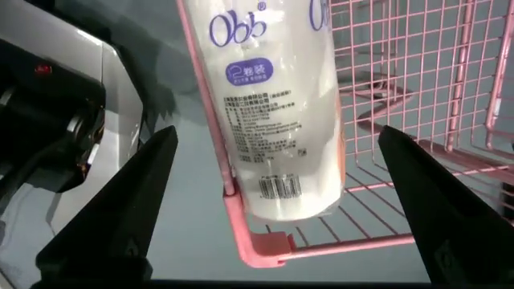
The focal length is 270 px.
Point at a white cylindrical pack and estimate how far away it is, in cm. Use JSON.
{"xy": [273, 120], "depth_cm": 15.5}
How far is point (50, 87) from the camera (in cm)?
60.7
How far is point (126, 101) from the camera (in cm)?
64.5
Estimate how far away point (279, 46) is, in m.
0.139
